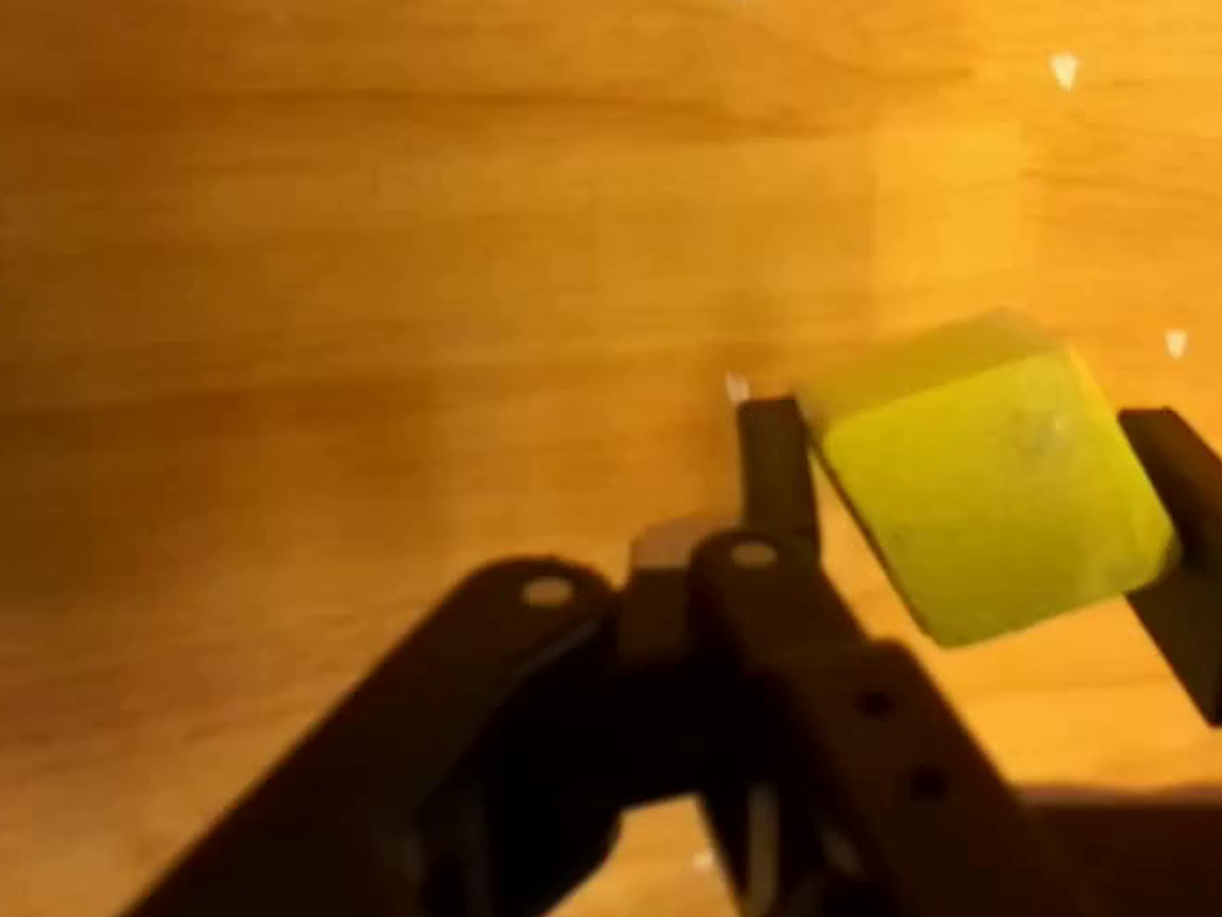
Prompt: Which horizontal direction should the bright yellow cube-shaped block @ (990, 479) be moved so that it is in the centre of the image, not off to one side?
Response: Left

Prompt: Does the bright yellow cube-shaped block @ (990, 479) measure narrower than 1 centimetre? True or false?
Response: False

